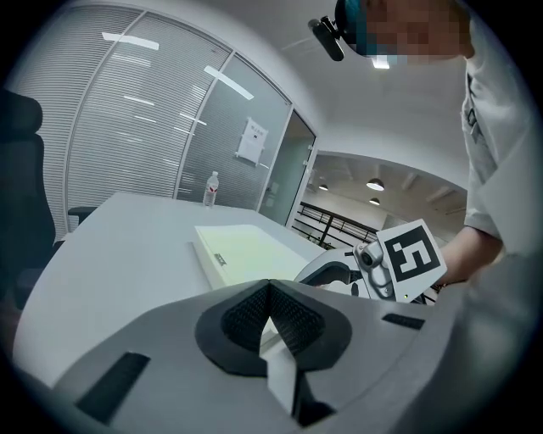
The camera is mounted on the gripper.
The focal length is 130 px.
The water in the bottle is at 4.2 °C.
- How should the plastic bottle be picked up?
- Grip it gently around the middle and keep it upright so it isn't crushed or tipped over.
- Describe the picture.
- A fisheye view from a gripper shows a white table with a pale yellow-green flat object and a plastic bottle on it, a person holding a device with a black-and-white marker, and glass partitions with blinds behind.
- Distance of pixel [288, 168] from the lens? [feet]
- around 6.8 ft
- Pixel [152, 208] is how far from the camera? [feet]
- around 1.5 ft
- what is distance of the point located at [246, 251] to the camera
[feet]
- around 1.0 ft
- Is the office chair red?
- No, it's dark.
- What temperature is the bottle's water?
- The water in the bottle is at 4.2 °C.
